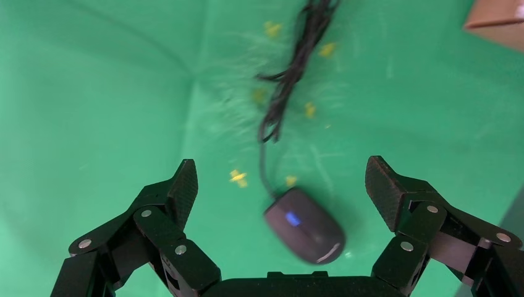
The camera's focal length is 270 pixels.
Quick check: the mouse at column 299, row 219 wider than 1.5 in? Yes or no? yes
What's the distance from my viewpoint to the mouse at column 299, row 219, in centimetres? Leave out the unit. 28.6
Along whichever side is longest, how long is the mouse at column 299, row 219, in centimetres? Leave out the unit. 9.7
